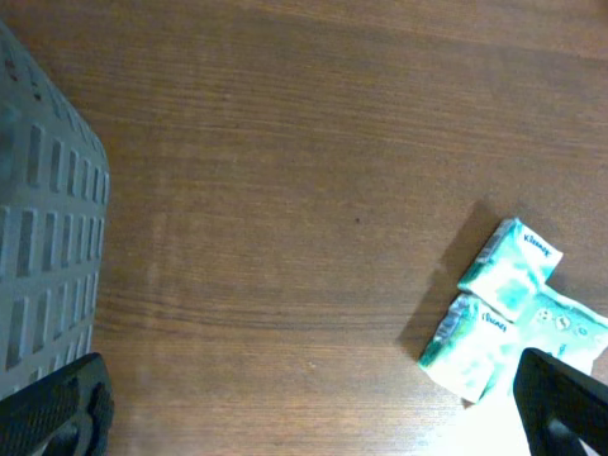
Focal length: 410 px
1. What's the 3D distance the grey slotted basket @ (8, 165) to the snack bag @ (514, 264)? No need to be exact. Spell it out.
Thirty-five centimetres
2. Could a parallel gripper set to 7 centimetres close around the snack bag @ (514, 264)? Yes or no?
Yes
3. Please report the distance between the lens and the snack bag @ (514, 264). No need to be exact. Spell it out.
Thirty-four centimetres
